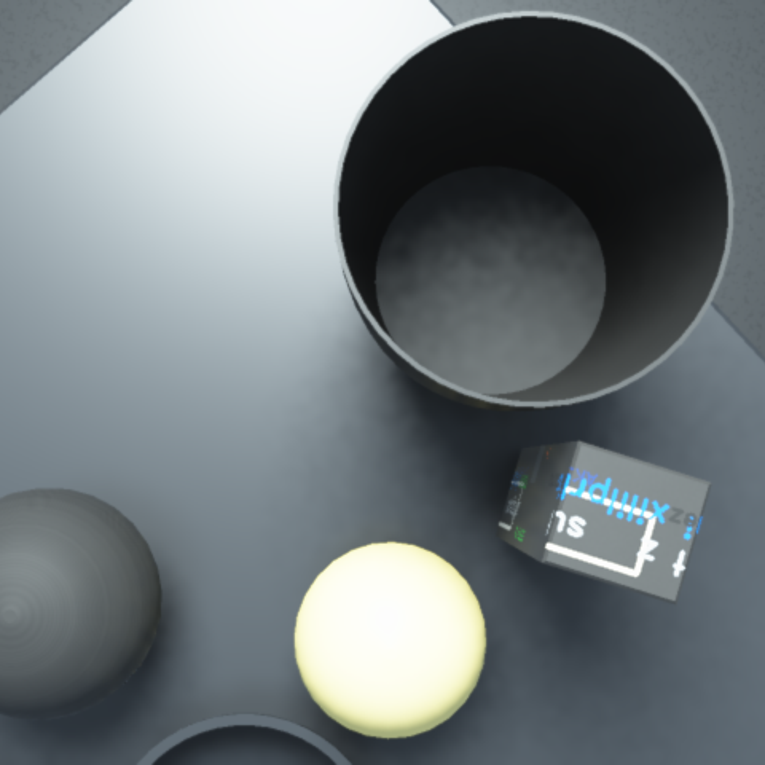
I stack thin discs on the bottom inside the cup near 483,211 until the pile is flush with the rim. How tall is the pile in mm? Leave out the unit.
106
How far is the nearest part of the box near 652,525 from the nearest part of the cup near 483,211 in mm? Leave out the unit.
9
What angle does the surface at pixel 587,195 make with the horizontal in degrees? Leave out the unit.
81
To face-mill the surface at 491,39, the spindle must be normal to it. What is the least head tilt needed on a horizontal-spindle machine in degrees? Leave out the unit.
1
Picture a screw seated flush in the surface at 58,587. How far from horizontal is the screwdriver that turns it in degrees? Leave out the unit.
67
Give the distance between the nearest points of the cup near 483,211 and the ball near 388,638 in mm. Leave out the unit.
45
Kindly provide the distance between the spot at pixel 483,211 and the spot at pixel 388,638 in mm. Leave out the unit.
143
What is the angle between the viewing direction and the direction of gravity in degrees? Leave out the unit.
4
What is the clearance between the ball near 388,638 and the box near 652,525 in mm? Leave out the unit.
17
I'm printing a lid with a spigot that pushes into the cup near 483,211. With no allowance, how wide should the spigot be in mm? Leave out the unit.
92
